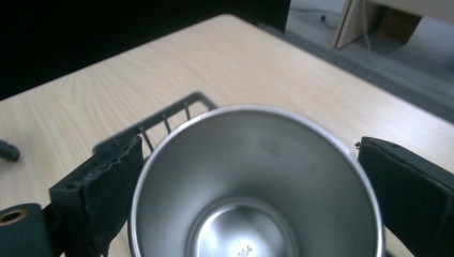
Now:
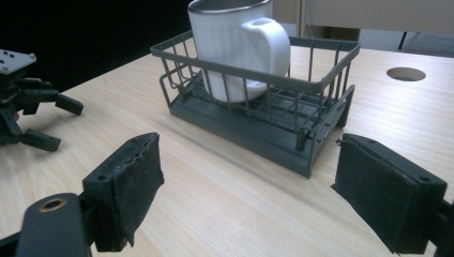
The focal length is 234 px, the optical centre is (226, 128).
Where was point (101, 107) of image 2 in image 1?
[50, 152]
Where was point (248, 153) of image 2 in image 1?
out of view
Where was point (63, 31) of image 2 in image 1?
out of view
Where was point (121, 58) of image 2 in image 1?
[118, 25]
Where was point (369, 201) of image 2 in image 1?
on the gripper
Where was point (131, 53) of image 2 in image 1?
[131, 18]
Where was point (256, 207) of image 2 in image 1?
out of view
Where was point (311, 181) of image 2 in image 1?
out of view
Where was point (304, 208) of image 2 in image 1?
out of view
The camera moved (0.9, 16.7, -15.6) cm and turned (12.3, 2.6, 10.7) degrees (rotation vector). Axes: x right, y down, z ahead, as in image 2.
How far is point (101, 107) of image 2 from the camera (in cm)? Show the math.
Match in image 1: (50, 152)
Lens distortion: small
Without the rotation = (50, 152) rotated by (-12.3, -2.6, -10.7) degrees = (34, 244)
Disparity in y = 244 − 107 = 137 px
Pixels from centre = 244 − 128 = 116 px
Depth = (focal length × move down − pixels from centre × move ahead) ÷ disparity = (234 × 16.7 − 116 × (-15.6)) ÷ 137 = (3907.8 − (-1809.6)) ÷ 137 = 5717.4 ÷ 137 = 41.7 cm
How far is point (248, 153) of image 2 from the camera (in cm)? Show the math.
Match in image 1: out of view, so can't triangulate
Estimated depth ≈ 27.1 cm
